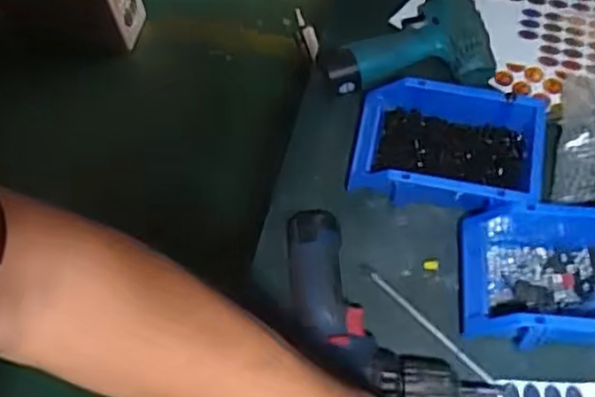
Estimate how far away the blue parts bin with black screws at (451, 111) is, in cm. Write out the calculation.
Edges: (355, 134), (544, 154)
Real span ≈ 19.5 cm
Apparent span = √((544 − 355)² + (154 − 134)²) = 190 px
Focal length ≈ 700 px
Depth = focal length × real span / apparent span = 700 × 19.5 / 190 = 71.8 cm
